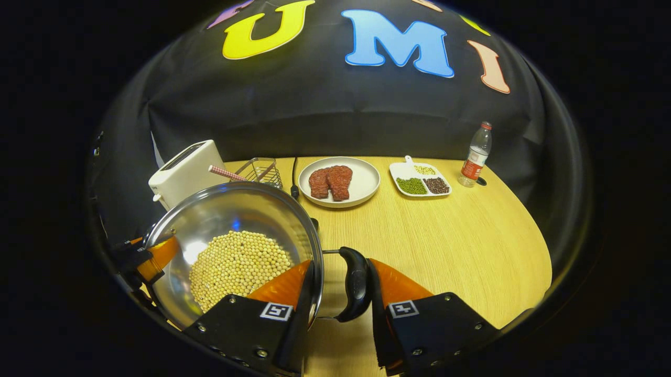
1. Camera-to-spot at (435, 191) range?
Approximately 0.385 m.
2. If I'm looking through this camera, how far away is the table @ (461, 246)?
Approximately 0.259 m.
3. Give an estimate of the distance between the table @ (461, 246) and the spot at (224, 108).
Approximately 0.824 m.
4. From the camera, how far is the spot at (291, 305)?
Approximately 0.072 m.
